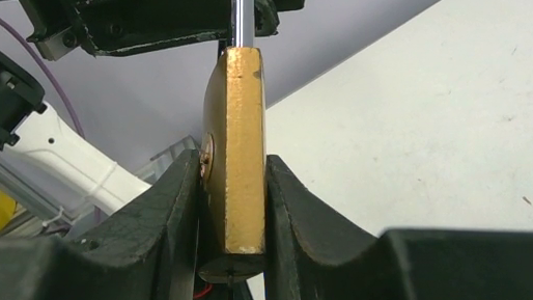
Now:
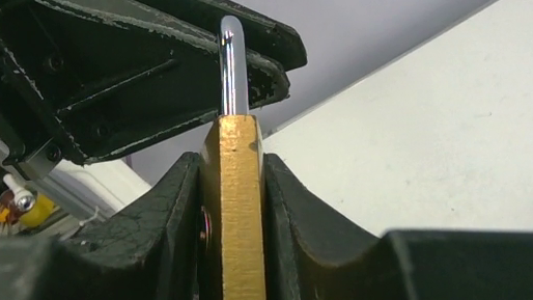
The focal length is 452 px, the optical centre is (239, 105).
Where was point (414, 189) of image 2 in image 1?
[381, 164]
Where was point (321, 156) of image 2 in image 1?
[291, 142]
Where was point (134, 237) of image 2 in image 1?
on the gripper
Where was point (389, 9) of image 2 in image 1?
[351, 3]
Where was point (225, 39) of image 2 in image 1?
moved
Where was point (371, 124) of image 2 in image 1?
[338, 109]
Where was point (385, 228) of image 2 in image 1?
[355, 203]
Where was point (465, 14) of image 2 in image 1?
[421, 9]
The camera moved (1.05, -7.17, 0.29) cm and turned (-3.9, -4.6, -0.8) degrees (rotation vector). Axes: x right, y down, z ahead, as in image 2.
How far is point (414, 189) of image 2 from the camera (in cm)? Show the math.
In image 1: (381, 164)
Lens distortion: small
Without the rotation = (381, 164) rotated by (3.9, 4.6, 0.8) degrees = (420, 136)
Disparity in y = 136 - 189 = -53 px
Pixels from centre = 136 - 105 = 31 px
Depth = (focal length · move down - pixels from centre · move ahead) / disparity = (452 · (-7.17) - 31 · 0.29) / (-53) = (-3240.84 - 8.99) / (-53) = -3249.83 / (-53) = 61.3 cm
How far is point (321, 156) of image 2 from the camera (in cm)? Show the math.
In image 1: (291, 142)
Lens distortion: small
Without the rotation = (291, 142) rotated by (3.9, 4.6, 0.8) degrees = (328, 112)
Disparity in y = 112 - 156 = -44 px
Pixels from centre = 112 - 105 = 7 px
Depth = (focal length · move down - pixels from centre · move ahead) / disparity = (452 · (-7.17) - 7 · 0.29) / (-44) = (-3240.84 - 2.03) / (-44) = -3242.87 / (-44) = 73.7 cm
